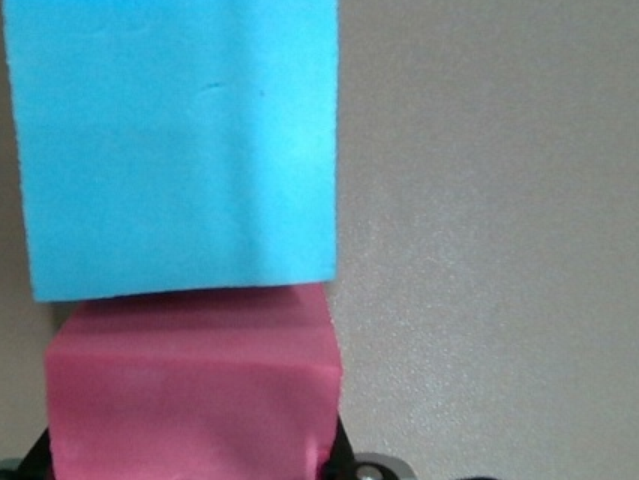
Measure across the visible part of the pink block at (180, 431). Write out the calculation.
True size: about 5.7 cm
Edges: (51, 439), (334, 423)
Apparent size = sqrt((334 - 51)^2 + (439 - 423)^2) = 283 px
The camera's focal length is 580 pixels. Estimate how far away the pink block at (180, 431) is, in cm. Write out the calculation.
Distance from the camera = focal length * true size / apparent size = 580 * 5.7 / 283 = 11.7 cm
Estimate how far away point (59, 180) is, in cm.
11.1
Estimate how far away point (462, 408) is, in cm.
18.8
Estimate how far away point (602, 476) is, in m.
0.191
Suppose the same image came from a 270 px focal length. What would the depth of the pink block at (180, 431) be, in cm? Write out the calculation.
Distance from the camera = focal length * true size / apparent size = 270 * 5.7 / 283 = 5.4 cm
